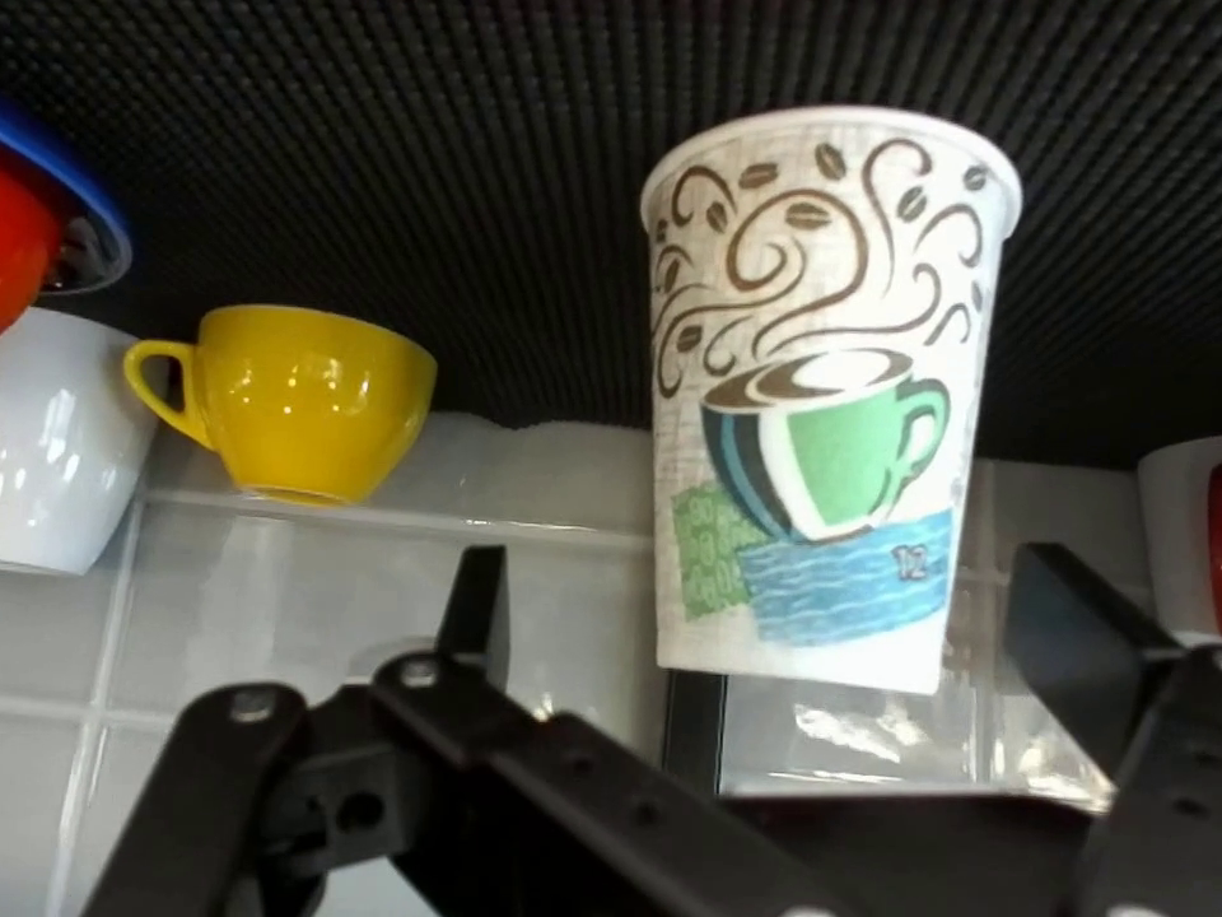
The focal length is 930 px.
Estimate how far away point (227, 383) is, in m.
0.347
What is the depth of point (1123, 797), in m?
0.085
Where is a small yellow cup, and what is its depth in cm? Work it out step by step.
Position in the image: (306, 380)
Edge pixels: (123, 367), (419, 431)
Size in pixels = sqrt((419 - 123)^2 + (431 - 367)^2) = 303 px
Real size: about 11.4 cm
Distance = focal length * real size / size in pixels = 930 * 11.4 / 303 = 35.0 cm
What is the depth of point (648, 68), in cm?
18.0
